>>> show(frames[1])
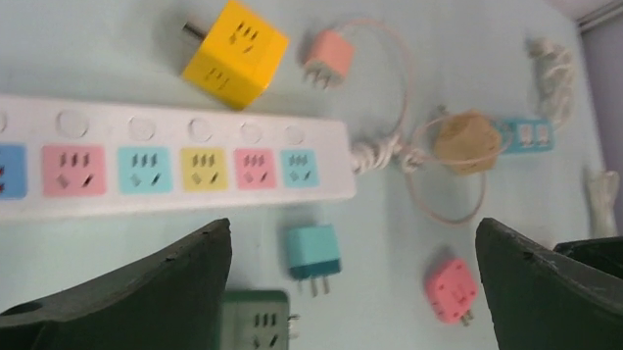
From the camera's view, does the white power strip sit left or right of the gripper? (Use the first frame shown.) left
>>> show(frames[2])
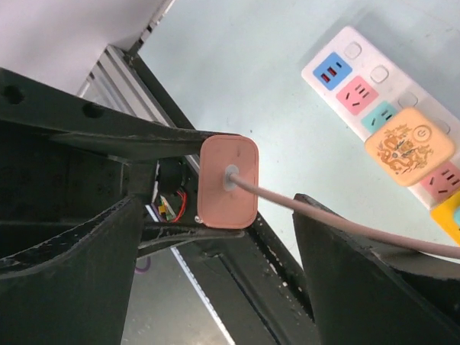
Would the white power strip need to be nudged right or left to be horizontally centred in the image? left
